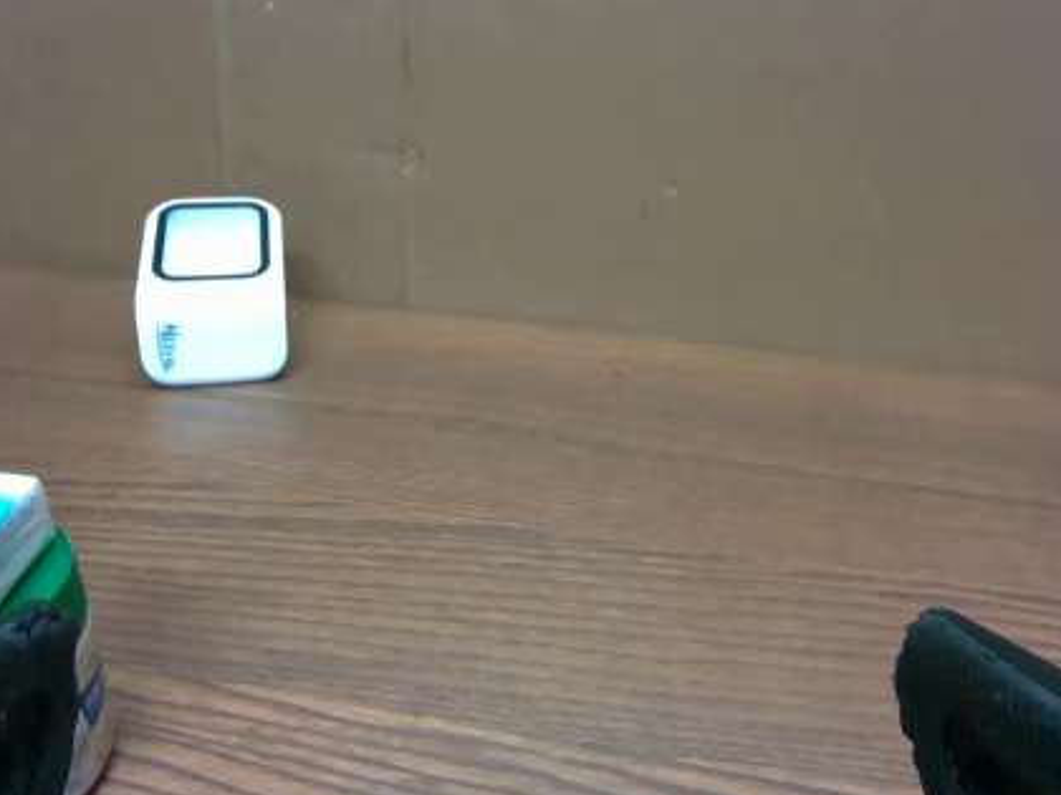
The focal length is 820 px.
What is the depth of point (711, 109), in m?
0.551
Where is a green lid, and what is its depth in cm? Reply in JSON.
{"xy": [51, 581], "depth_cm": 24.3}
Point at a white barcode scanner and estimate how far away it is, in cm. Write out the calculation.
Pixel: (208, 288)
Endpoints: (136, 295), (283, 285)
Size in pixels = sqrt((283 - 136)**2 + (295 - 285)**2) = 147 px
Actual size ~ 8.7 cm
Distance = focal length * actual size / size in pixels = 820 * 8.7 / 147 = 48.5 cm
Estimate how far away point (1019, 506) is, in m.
0.446
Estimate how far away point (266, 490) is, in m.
0.426
